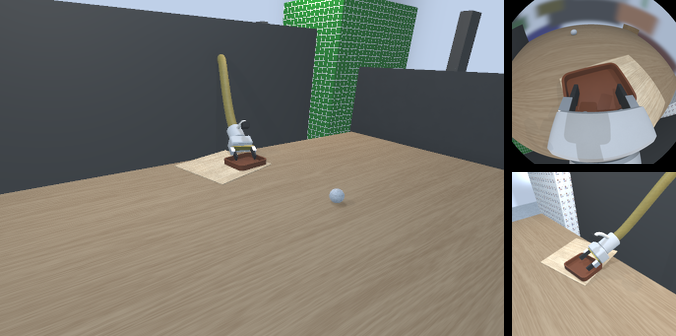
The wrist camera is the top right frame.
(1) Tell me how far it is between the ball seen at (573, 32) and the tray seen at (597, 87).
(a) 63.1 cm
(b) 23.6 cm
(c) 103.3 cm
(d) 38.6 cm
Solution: d
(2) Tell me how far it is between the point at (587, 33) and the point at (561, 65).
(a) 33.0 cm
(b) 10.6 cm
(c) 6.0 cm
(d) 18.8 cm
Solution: a
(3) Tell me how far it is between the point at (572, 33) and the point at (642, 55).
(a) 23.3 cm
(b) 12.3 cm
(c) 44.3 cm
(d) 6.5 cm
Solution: c
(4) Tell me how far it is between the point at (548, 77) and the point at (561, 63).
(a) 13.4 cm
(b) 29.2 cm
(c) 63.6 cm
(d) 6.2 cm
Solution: d
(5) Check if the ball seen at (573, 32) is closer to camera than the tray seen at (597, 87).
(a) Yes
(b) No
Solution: b
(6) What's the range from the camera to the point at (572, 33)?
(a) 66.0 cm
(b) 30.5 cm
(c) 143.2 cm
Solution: b
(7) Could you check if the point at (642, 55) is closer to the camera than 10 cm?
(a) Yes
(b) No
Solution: b
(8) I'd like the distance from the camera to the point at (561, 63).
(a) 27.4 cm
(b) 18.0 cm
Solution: b
